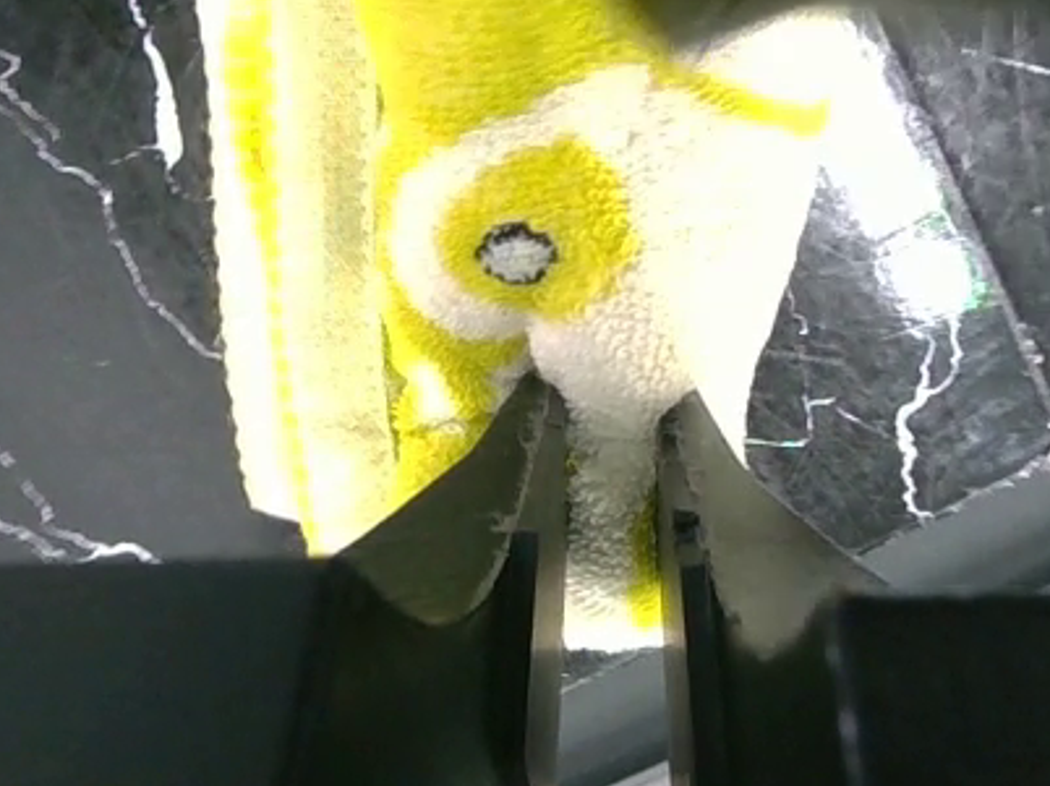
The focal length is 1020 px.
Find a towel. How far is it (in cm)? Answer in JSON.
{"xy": [479, 181], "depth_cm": 11.7}
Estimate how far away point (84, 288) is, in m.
0.161
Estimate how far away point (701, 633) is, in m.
0.079
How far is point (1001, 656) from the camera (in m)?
0.032
